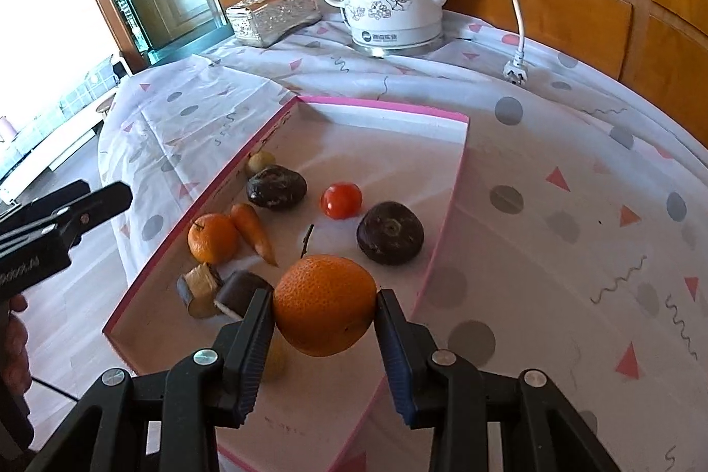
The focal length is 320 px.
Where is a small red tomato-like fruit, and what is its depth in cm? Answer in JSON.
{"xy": [343, 198], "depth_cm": 22.6}
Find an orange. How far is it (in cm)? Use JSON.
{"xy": [325, 295], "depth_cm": 10.5}
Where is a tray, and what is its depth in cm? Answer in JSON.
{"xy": [403, 154], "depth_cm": 27.2}
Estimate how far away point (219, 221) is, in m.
0.224
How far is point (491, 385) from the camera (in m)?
0.068
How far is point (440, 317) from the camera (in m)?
0.179
